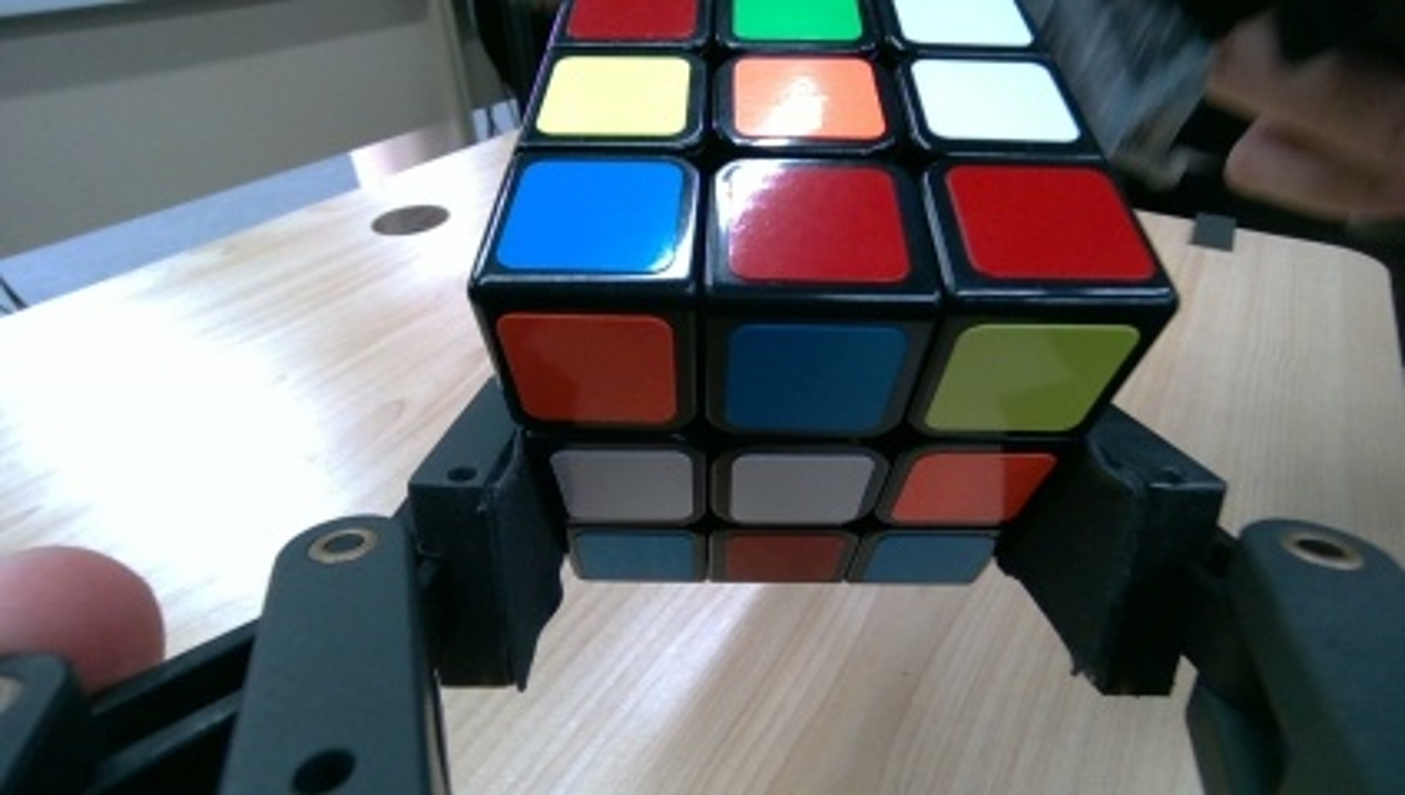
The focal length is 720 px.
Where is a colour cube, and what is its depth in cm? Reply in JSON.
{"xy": [823, 293], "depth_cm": 6.4}
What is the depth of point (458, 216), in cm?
47.2
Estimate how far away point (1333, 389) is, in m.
0.299
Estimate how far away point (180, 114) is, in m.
1.349
